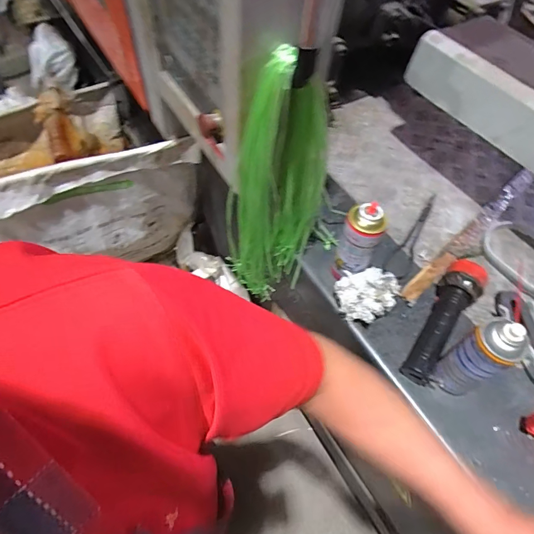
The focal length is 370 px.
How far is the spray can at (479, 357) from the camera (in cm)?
54.0
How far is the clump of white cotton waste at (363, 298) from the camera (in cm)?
67.4
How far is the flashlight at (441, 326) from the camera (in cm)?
64.1
